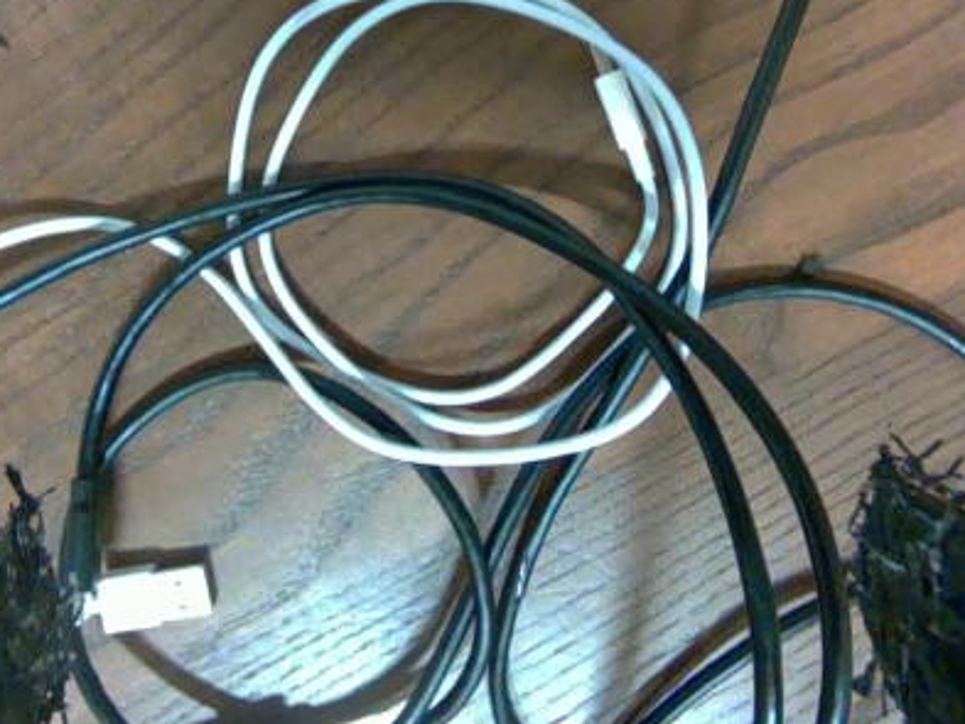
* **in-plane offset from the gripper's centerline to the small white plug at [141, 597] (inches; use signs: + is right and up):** (-2.8, -3.1)
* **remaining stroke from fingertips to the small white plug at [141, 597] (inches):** 2.8
